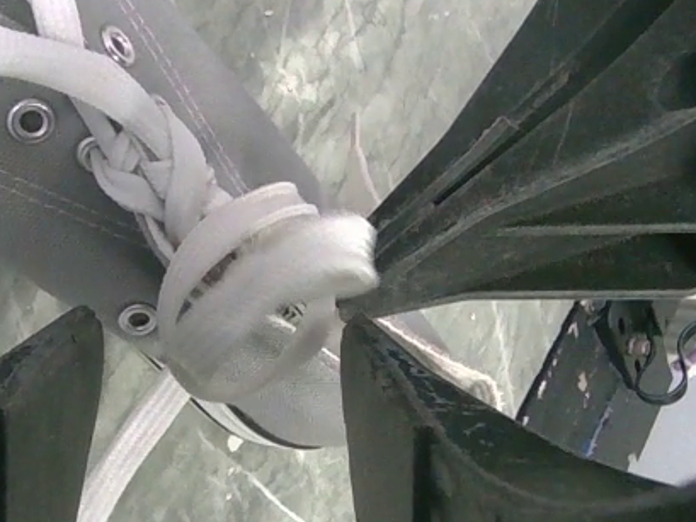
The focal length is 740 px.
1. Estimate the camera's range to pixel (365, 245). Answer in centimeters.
Somewhere near 13.7 centimeters.
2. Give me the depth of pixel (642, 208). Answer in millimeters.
That's 147 millimeters.
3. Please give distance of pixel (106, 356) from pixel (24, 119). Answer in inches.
That's roughly 3.2 inches.
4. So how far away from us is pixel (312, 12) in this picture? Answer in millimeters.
Approximately 249 millimeters.
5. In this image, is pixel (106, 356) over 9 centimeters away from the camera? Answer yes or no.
yes
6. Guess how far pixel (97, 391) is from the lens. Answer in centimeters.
The camera is 14.1 centimeters from pixel (97, 391).
